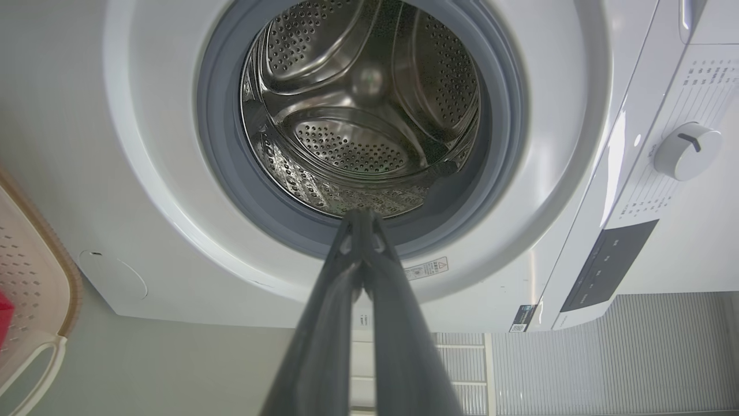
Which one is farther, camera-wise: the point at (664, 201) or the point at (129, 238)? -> The point at (129, 238).
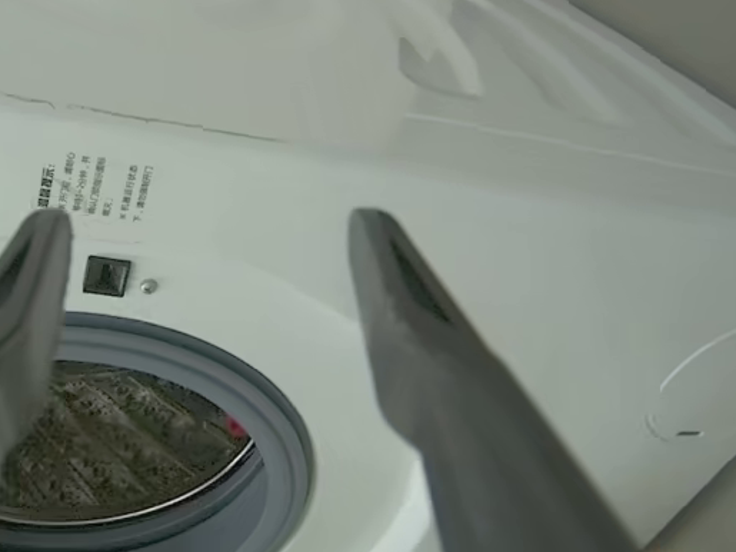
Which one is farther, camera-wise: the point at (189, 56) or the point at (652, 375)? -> The point at (652, 375).
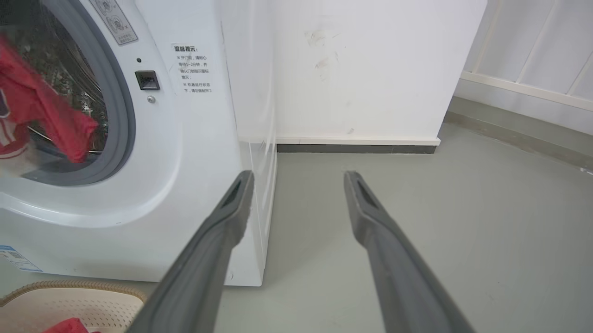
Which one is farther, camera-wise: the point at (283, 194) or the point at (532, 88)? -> The point at (532, 88).
